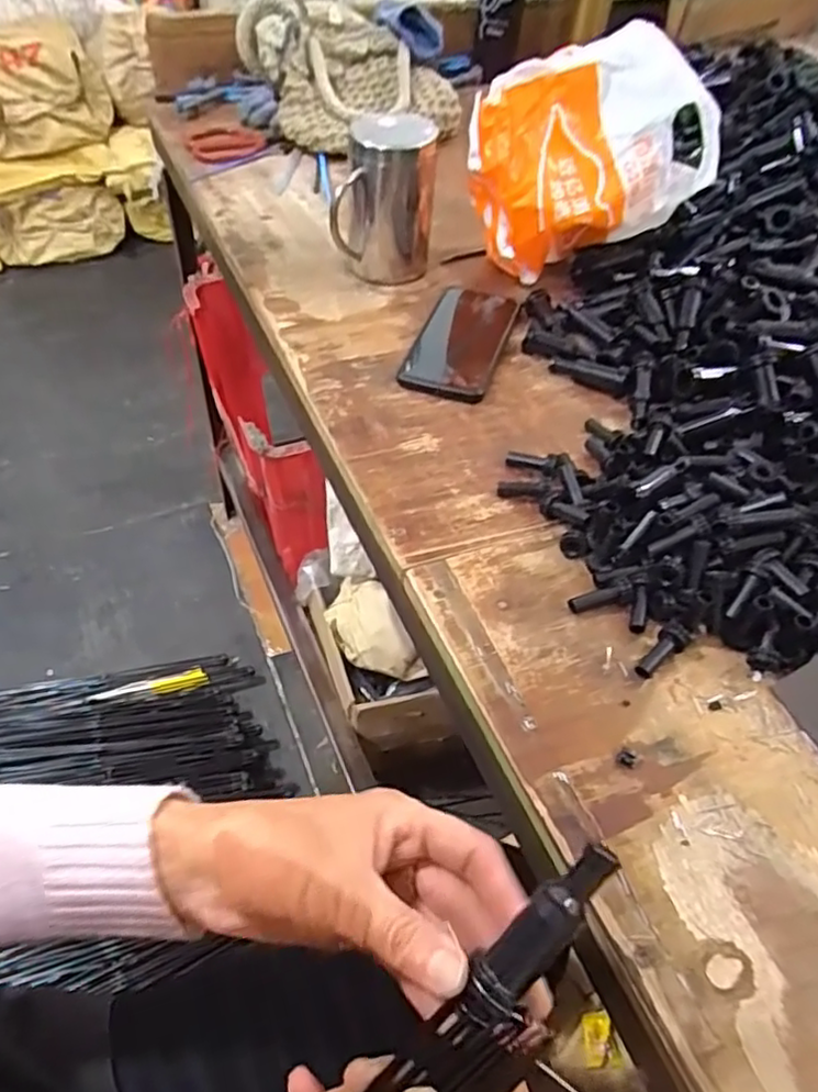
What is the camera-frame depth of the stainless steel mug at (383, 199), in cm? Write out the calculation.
Opposite edges: (389, 112), (374, 284)
Actual size across the line of sight ≈ 16.1 cm
Apparent size = √((389 - 374)² + (284 - 112)²) = 173 px
Focal length ≈ 710 px
Depth = focal length × actual size / apparent size = 710 × 16.1 / 173 = 66.1 cm
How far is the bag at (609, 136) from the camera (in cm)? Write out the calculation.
Opposite edges: (472, 202), (709, 94)
Actual size across the line of sight ≈ 23.3 cm
Apparent size = √((709 - 472)² + (202 - 94)²) = 260 px
Depth = focal length × actual size / apparent size = 710 × 23.3 / 260 = 63.6 cm
